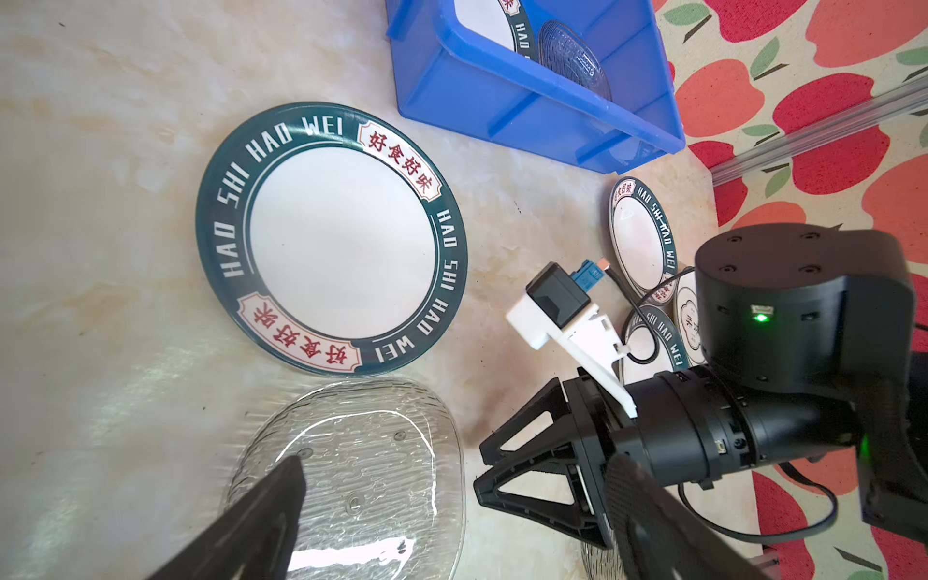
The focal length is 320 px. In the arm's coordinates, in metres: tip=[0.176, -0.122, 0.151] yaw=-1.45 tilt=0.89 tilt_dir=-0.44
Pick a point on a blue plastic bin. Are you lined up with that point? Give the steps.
Blue plastic bin: at (469, 87)
Where the gripper would land, going straight down: (331, 418)
Gap right in the image ≈ 0.070 m
Gap up in the image ≈ 0.230 m
Image right, in the arm's axes = (cos(yaw), sin(yaw)) = (cos(-1.45), sin(-1.45)) = (0.121, -0.993)
Image up, in the arm's axes = (-sin(yaw), cos(yaw)) = (0.993, 0.121)
Move = gap right · image right + gap up · image up = 0.070 · (0.121, -0.993) + 0.230 · (0.993, 0.121) = (0.237, -0.042) m
Goal = tip + move = (0.176, -0.122) + (0.237, -0.042) = (0.413, -0.164) m
Length of the move = √(0.237² + (-0.042)²) = 0.241 m
Lined up (within 0.02 m)? 0.241 ≥ 0.02, so no
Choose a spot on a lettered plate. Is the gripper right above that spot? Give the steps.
Lettered plate: at (333, 242)
Where the gripper would land, going straight down: (331, 418)
Gap right in the image ≈ -0.009 m
Gap up in the image ≈ 0.108 m
Image right, in the arm's axes = (cos(yaw), sin(yaw)) = (cos(-1.45), sin(-1.45)) = (0.121, -0.993)
Image up, in the arm's axes = (-sin(yaw), cos(yaw)) = (0.993, 0.121)
Move = gap right · image right + gap up · image up = -0.009 · (0.121, -0.993) + 0.108 · (0.993, 0.121) = (0.106, 0.022) m
Goal = tip + move = (0.176, -0.122) + (0.106, 0.022) = (0.282, -0.100) m
Length of the move = √(0.106² + 0.022²) = 0.108 m
Lined up (within 0.02 m)? 0.108 ≥ 0.02, so no
